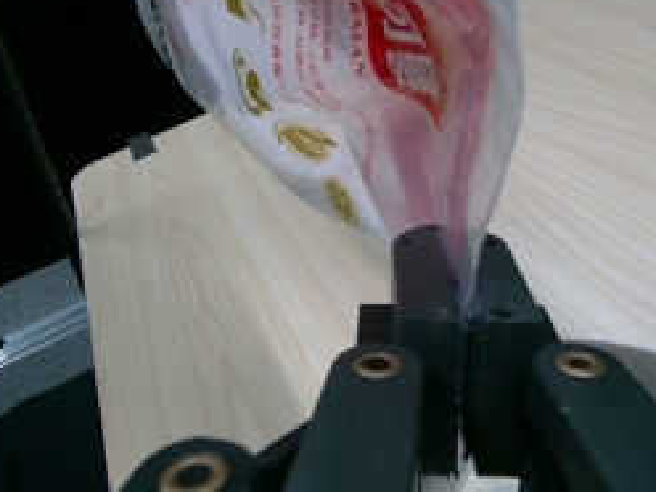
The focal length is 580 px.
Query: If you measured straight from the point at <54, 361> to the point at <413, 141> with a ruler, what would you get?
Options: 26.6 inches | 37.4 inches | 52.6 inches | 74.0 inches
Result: 52.6 inches
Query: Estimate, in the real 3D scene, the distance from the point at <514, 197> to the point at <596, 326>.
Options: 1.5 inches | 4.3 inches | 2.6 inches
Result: 4.3 inches
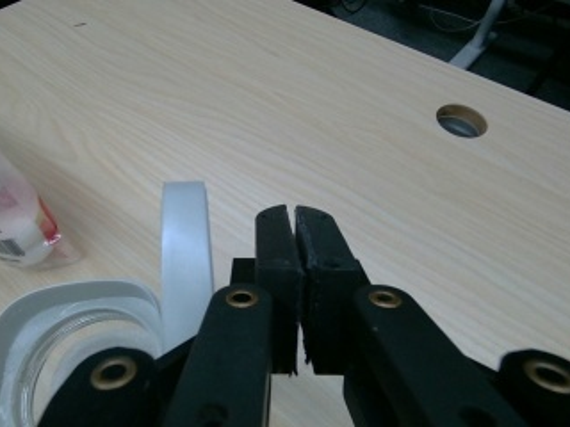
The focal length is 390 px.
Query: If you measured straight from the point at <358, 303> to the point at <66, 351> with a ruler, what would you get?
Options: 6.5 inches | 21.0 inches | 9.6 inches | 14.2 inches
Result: 9.6 inches
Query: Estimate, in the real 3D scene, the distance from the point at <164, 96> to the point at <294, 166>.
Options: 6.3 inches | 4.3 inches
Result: 6.3 inches
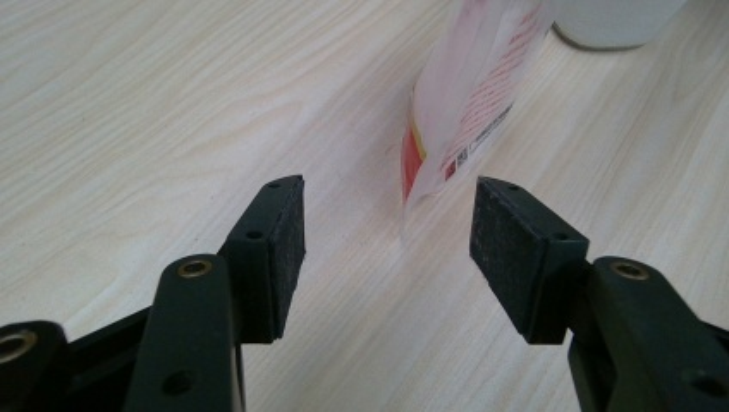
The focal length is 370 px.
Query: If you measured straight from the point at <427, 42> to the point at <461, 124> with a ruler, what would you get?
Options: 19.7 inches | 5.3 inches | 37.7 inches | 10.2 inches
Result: 5.3 inches
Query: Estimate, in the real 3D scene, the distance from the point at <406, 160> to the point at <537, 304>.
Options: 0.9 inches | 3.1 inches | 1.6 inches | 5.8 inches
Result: 3.1 inches
